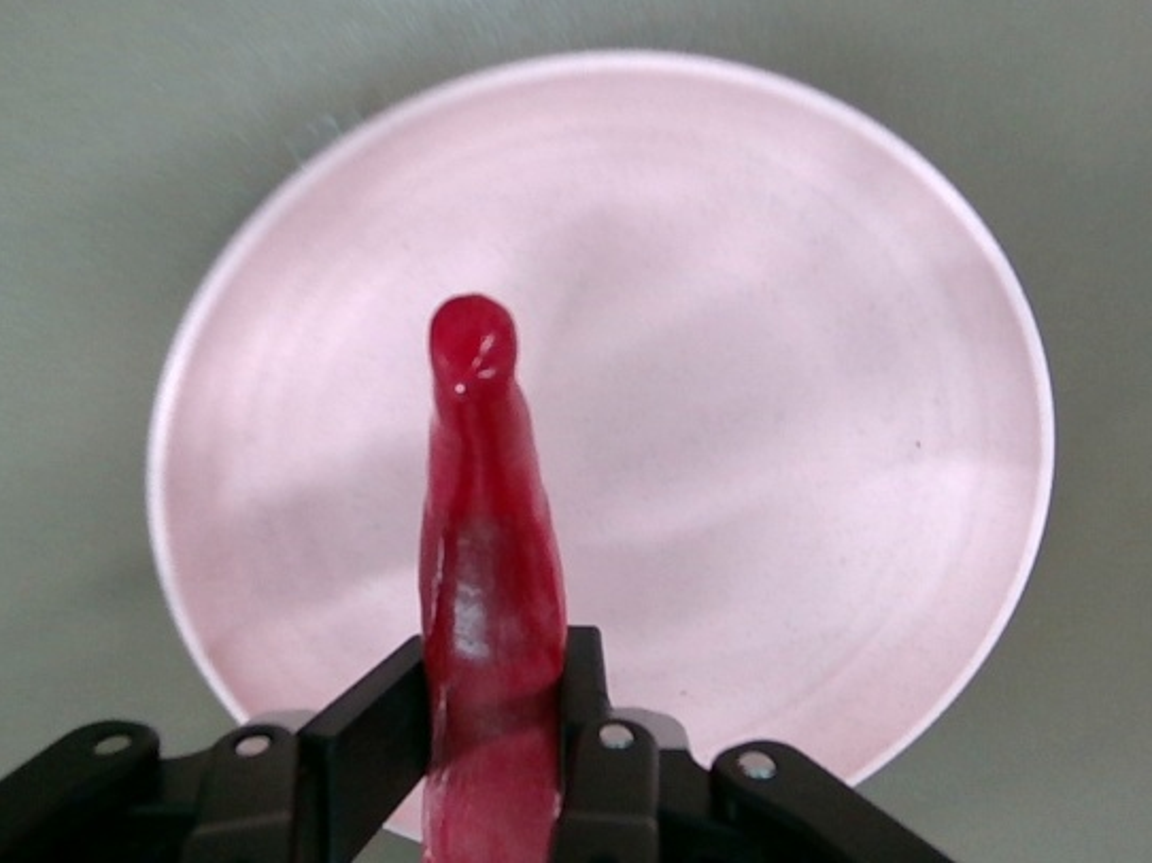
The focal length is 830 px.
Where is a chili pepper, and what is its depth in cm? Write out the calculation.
Position in the image: (487, 547)
Endpoints: (419, 579), (562, 579)
Size in pixels = 562 - 419 = 143 px
Actual size ~ 2.4 cm
Distance = focal length * actual size / size in pixels = 830 * 2.4 / 143 = 13.9 cm
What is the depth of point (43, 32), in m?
0.17
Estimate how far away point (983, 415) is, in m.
0.19
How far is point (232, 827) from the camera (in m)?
0.09
